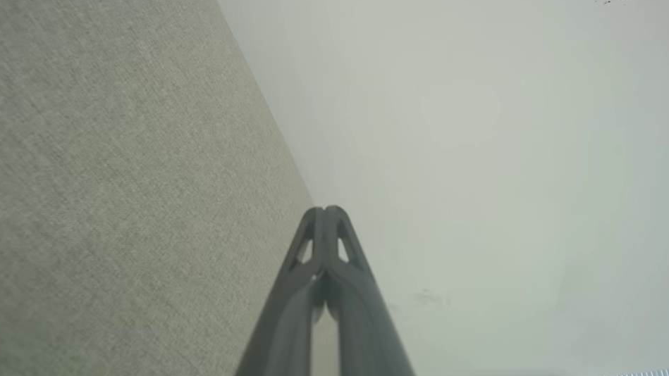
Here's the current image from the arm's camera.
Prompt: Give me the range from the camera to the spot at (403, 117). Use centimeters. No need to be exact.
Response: The spot at (403, 117) sits about 64 centimeters away.

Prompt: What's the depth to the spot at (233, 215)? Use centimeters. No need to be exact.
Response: 27 centimeters or so.

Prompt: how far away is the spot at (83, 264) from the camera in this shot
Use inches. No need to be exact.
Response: 6 inches, roughly.

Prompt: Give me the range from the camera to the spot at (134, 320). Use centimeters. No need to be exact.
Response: Close to 17 centimeters.

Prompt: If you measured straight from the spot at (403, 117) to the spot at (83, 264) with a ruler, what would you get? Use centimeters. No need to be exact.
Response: Looks like 56 centimeters.

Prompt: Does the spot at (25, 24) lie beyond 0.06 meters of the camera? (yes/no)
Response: yes

